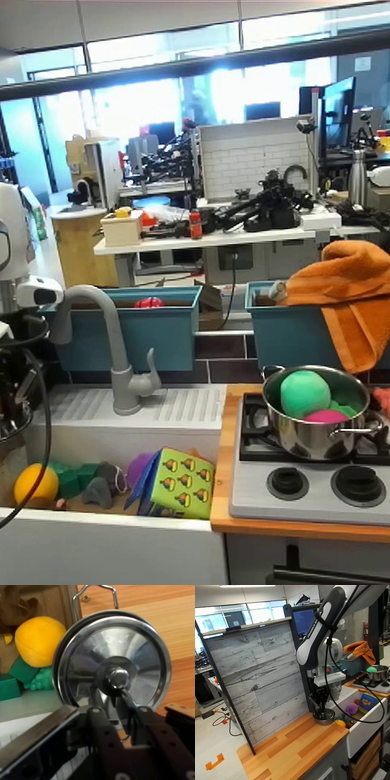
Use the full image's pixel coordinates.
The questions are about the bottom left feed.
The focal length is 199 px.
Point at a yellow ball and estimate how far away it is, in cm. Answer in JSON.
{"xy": [40, 642], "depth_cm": 23.4}
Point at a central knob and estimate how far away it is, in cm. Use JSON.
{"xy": [119, 678], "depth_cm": 15.1}
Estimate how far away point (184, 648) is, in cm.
21.6
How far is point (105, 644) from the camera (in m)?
0.157
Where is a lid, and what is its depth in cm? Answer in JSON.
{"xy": [96, 652], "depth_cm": 15.8}
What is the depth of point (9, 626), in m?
0.251
